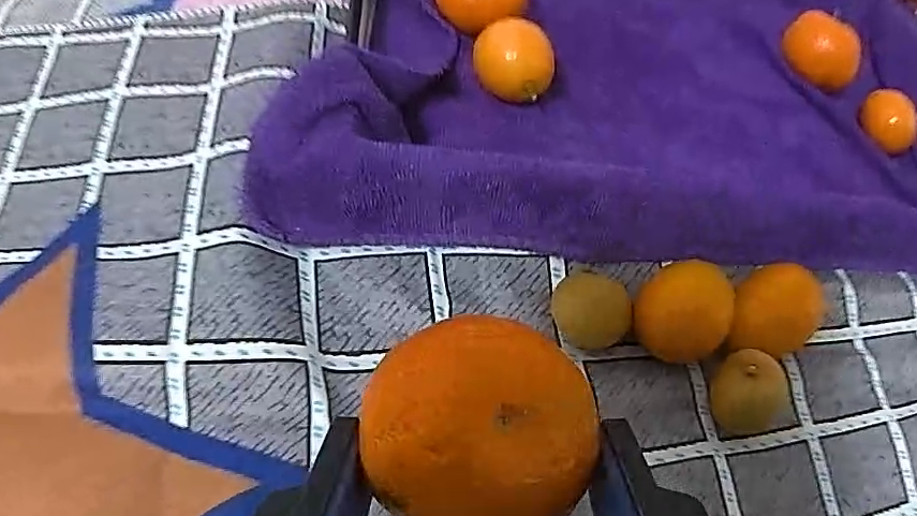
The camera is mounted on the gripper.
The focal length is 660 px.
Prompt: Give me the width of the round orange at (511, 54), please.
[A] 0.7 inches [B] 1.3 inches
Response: B

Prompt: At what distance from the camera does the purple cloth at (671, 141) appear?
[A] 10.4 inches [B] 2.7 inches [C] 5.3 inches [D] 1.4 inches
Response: A

